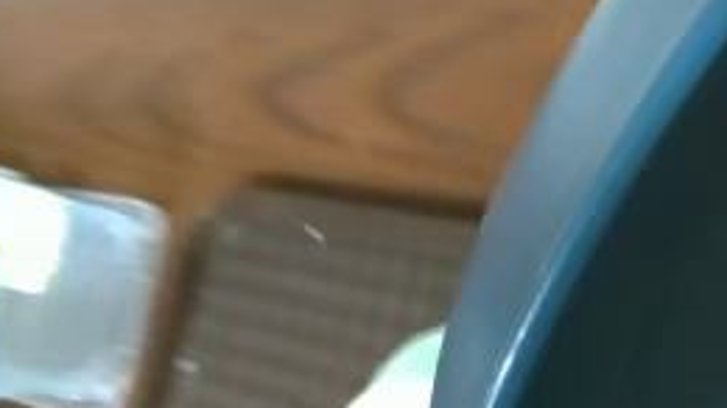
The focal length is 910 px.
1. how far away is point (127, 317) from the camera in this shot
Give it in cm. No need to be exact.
57
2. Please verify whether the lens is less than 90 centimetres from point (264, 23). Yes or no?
yes
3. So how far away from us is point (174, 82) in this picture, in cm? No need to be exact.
62
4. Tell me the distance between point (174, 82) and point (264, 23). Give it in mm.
81
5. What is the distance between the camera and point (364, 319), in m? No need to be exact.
0.47
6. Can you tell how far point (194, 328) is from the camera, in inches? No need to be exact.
21
